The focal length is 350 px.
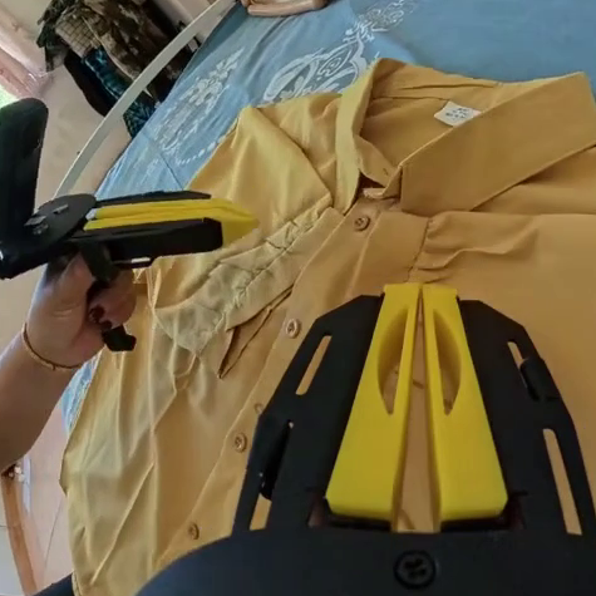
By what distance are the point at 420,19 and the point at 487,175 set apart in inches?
12.87

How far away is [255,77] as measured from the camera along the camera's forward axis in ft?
1.850

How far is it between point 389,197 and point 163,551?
391mm

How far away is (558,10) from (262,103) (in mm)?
417

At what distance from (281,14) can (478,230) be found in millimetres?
762

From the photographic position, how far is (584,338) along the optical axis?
142 mm

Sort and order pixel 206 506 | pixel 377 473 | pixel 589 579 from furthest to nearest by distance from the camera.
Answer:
pixel 206 506 → pixel 377 473 → pixel 589 579

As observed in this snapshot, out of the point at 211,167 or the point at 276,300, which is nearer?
the point at 276,300

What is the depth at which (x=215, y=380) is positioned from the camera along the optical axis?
32.7 centimetres

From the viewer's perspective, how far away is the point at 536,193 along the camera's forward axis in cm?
18.0

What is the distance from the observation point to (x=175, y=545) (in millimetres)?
293

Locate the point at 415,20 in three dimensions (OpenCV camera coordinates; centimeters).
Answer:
(12.4, -36.8, 36.1)

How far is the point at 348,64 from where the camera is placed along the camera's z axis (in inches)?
16.06

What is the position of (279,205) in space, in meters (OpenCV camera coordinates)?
(-0.021, -0.091, 0.349)

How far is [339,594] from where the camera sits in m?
0.042

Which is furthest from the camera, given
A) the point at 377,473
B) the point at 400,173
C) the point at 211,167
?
the point at 211,167

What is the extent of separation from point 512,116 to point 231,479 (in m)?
0.344

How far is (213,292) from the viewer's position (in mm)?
357

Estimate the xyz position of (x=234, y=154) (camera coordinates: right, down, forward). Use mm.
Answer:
(-92, -183, 449)

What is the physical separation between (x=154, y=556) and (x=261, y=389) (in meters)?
0.233

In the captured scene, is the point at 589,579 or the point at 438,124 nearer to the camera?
the point at 589,579

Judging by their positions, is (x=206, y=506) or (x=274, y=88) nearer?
(x=206, y=506)

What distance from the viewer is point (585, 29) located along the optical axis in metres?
0.203
